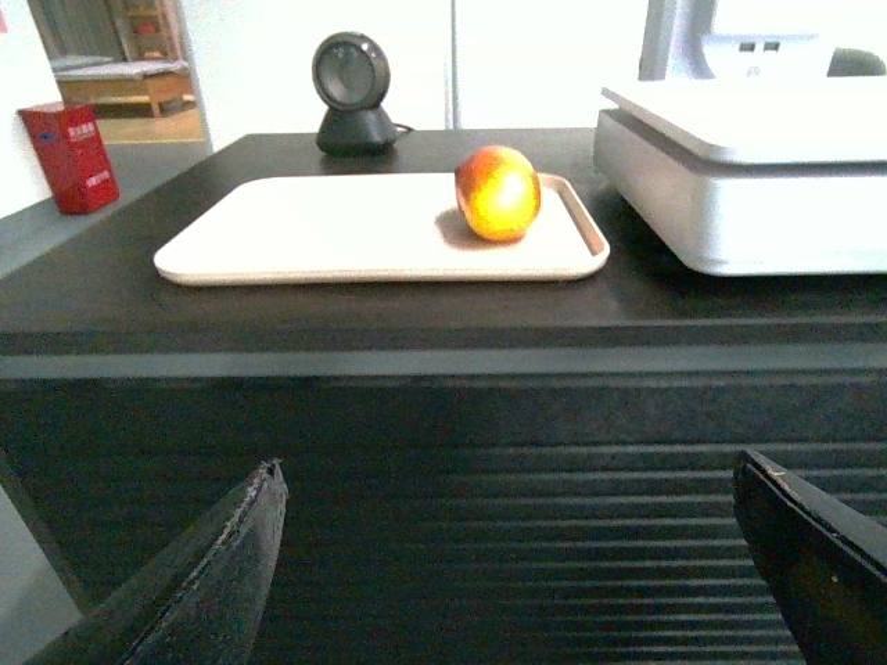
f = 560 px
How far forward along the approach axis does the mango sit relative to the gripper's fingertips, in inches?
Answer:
12 inches
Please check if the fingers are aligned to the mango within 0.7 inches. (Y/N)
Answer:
N
